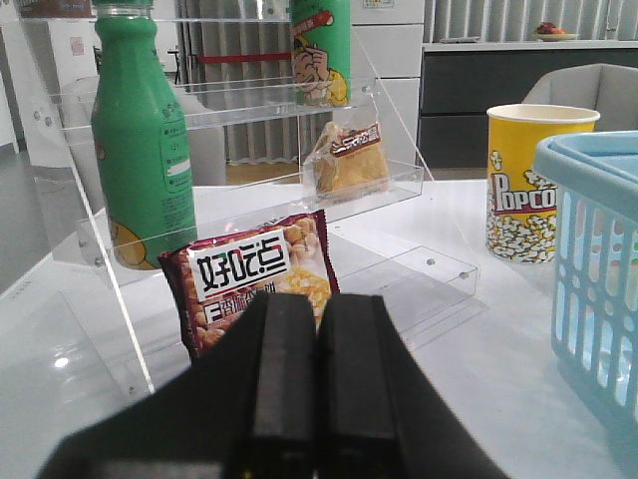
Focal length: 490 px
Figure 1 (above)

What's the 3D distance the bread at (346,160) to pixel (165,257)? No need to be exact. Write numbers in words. Two hundred six millimetres.
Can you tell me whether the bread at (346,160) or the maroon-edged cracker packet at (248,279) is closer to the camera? The maroon-edged cracker packet.
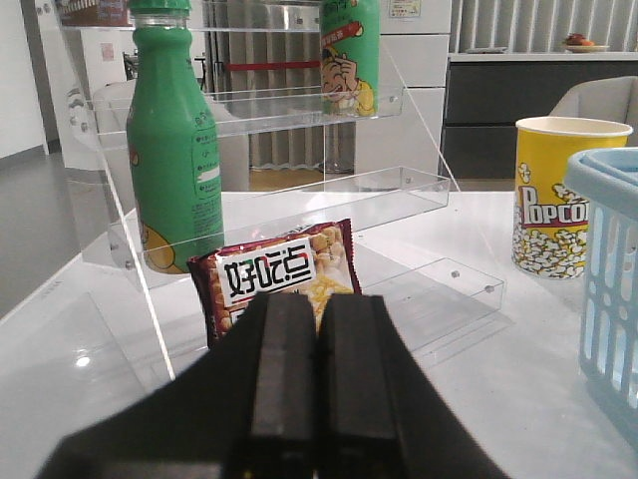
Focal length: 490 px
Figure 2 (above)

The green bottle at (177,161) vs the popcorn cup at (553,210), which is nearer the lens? The green bottle.
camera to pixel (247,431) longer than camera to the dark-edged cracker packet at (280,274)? Nope.
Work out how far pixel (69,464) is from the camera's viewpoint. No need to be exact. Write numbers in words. Fifty-six millimetres.
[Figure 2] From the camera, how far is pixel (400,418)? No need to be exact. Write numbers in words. Seventy-two millimetres.
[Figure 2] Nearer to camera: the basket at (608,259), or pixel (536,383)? The basket at (608,259).
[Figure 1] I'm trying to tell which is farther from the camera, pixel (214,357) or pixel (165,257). Pixel (165,257).
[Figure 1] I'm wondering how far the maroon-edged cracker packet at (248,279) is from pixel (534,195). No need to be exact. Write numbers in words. Three hundred sixty-three millimetres.
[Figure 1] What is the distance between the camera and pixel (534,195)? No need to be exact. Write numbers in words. Five hundred sixty millimetres.
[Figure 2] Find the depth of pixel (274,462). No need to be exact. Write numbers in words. Sixty-nine millimetres.
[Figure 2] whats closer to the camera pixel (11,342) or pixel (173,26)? Pixel (173,26).
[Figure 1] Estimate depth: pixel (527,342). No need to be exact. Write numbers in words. Four hundred fifty millimetres.
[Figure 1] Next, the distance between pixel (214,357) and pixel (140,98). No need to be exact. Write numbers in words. Two hundred ninety-five millimetres.
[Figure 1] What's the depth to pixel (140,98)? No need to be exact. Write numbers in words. Three hundred forty millimetres.
